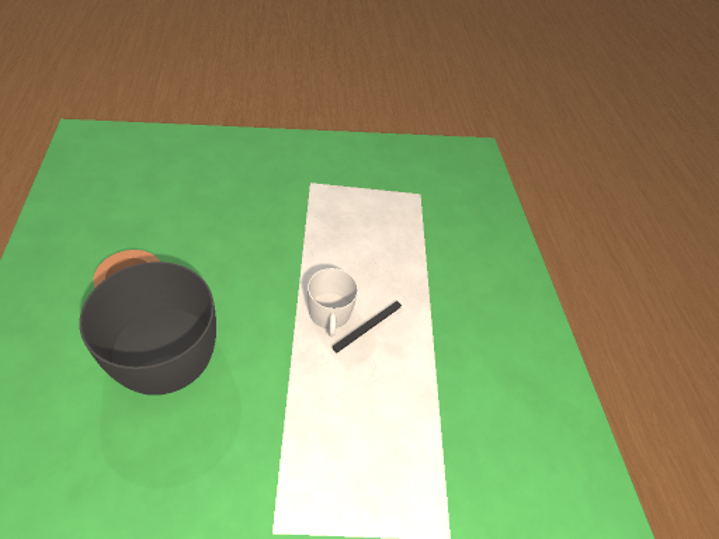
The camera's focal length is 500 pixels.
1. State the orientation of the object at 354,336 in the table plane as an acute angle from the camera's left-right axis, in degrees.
41°
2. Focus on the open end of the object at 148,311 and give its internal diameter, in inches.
6.9 inches
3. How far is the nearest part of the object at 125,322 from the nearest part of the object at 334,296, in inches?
6.0 inches
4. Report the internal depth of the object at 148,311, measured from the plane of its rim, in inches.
4.4 inches
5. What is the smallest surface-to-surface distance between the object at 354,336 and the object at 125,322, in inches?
7.5 inches
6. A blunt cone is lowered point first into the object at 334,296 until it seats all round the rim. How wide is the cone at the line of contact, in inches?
3.2 inches
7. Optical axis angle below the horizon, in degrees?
52°
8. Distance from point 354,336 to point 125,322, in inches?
15.0 inches
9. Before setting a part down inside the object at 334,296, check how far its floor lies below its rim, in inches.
2.7 inches
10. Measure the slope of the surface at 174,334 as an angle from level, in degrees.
0°
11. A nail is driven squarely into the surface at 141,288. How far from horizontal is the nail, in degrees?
5°
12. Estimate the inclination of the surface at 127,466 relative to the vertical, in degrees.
90°
